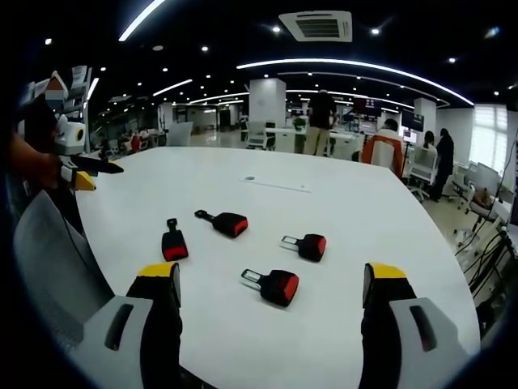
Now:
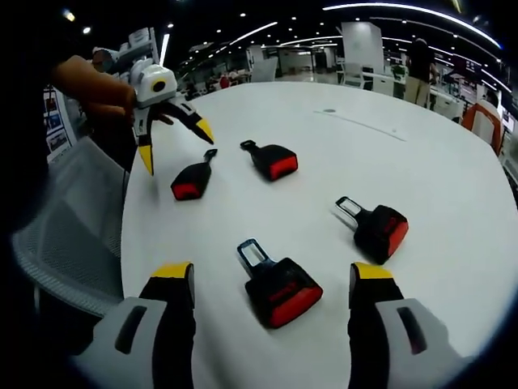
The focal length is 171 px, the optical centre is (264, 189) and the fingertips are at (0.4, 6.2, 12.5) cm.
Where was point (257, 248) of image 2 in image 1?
[253, 272]
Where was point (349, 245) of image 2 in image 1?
[298, 259]
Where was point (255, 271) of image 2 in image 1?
[260, 282]
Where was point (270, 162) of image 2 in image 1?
[232, 224]
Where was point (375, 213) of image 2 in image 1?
[305, 238]
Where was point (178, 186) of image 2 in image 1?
[168, 250]
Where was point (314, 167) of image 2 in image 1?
[257, 223]
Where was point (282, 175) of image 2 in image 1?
[239, 232]
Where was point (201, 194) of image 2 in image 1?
[187, 254]
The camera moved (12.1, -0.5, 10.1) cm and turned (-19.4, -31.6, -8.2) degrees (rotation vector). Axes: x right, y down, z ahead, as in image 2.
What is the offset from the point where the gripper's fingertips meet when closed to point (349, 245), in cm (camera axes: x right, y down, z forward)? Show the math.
In image 1: (298, 259)
Lens distortion: too large to triangulate
Depth ≈ 15.3 cm
Right of the camera ≈ 8.6 cm
Down from the camera ≈ 5.7 cm
From the fingertips = (right, down, depth) − fingertips = (8.6, 5.7, 15.3) − (0.4, 6.2, 12.5) = (8.2, -0.5, 2.8) cm
Is that point where the fingertips would close? no
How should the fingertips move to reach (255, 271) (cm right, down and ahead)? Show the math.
In image 1: (260, 282)
Lens distortion: significant, but it mostly cancels in the depth
Corrected for the turn = (260, 282) rotated by (19.4, 31.6, 8.2) degrees = (348, 228)
Shift in x = 348 − 255 = 93 px
Pixels from centre = 348 − 264 = 84 px
Depth = (focal length × move right − pixels from centre × move ahead) ÷ shift = (171 × 12.1 − 84 × 10.1) ÷ 93 = (2069.1 − 848.4) ÷ 93 = 1220.7 ÷ 93 = 13.1 cm
Right of the camera ≈ -0.8 cm
Down from the camera ≈ 6.8 cm
From the fingertips = (right, down, depth) − fingertips = (-0.8, 6.8, 13.1) − (0.4, 6.2, 12.5) = (-1.2, 0.6, 0.6) cm
Is that point where the fingertips would close? maybe
